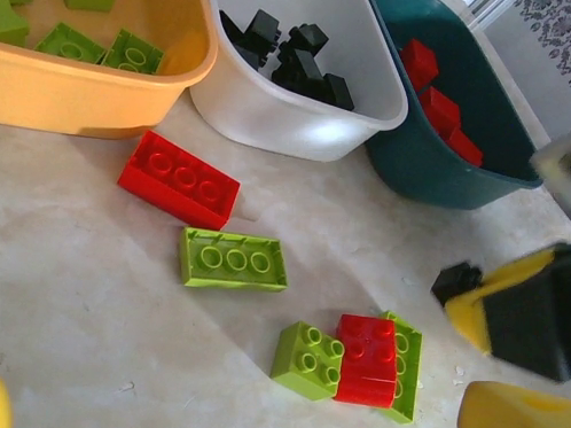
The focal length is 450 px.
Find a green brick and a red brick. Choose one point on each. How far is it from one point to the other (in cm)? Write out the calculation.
Green brick: pixel (235, 259), depth: about 26.3 cm
Red brick: pixel (178, 178), depth: about 25.7 cm
Offset across the image: about 5.7 cm
Depth offset = 26.3 - 25.7 = 0.6 cm
Straight-line distance = sqrt(offset across the image^2 + depth offset^2) = sqrt(5.7^2 + 0.6^2) = 5.7 cm
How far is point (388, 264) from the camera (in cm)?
34.2
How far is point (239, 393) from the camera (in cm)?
23.6
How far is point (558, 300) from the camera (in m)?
0.23
